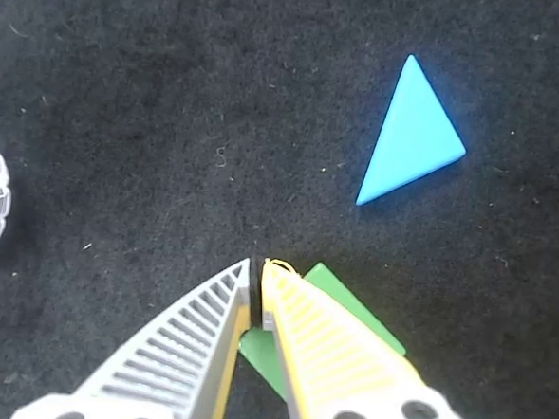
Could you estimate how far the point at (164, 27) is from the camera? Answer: About 14.1 cm.
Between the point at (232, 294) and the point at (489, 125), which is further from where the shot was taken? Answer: Probably the point at (489, 125).
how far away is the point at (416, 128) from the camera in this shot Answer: Close to 12.4 cm.
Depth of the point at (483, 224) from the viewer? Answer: Maybe 12.9 cm.
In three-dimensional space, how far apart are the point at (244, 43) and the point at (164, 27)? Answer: The distance is about 2.7 cm.
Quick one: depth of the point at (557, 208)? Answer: Maybe 12.8 cm.
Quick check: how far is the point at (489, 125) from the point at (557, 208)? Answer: My estimate is 3.1 cm.
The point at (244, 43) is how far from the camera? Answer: Roughly 13.8 cm from the viewpoint.
